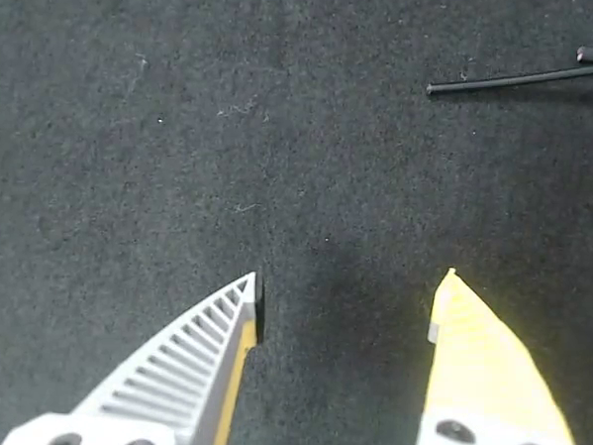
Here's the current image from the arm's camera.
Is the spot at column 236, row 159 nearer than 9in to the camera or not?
yes
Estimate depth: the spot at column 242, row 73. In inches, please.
6.6in
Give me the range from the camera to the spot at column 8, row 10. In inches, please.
6.8in
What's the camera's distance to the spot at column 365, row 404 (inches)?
6.1in
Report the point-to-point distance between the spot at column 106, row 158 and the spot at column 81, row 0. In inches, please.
2.5in
